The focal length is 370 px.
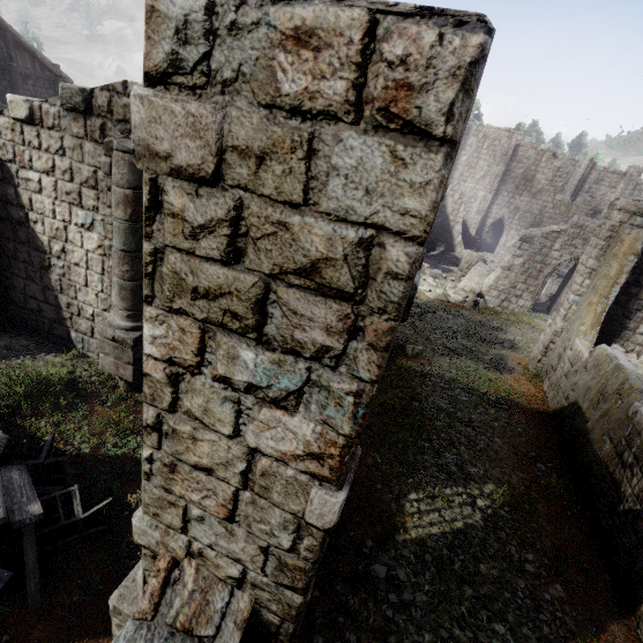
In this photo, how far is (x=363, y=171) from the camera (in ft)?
4.61

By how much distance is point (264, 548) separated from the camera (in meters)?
2.28

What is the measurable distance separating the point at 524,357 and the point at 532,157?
97.3ft

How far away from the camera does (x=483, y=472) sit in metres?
9.46

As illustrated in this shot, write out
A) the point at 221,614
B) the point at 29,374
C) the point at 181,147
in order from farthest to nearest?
the point at 29,374 > the point at 221,614 > the point at 181,147

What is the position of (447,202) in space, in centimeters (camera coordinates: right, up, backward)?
(1094, 1036, -3327)

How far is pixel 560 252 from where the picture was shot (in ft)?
75.3

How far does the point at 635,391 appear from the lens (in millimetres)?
9230

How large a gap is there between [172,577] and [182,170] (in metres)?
2.69

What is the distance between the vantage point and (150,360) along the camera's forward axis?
2.04 metres

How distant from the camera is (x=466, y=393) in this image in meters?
13.3

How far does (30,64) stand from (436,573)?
28.0 meters

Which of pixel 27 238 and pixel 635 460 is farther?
pixel 27 238

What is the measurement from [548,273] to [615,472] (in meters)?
17.6

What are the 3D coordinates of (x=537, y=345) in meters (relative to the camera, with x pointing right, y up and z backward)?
(9.67, -1.13, -17.03)

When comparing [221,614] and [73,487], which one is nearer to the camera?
[221,614]

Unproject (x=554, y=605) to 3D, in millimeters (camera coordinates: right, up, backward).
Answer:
(4138, -5072, -6588)

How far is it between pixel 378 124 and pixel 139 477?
7542 millimetres

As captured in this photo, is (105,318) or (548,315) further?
(548,315)

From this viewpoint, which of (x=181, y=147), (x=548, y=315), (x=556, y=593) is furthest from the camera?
(x=548, y=315)

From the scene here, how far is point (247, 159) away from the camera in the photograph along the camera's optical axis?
4.97 ft

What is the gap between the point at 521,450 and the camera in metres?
10.8

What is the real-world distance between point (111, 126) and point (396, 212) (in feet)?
26.4
